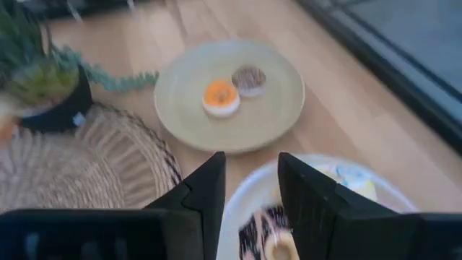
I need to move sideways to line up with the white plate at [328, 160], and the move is nine centimetres right.
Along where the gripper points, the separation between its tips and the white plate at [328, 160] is twelve centimetres.
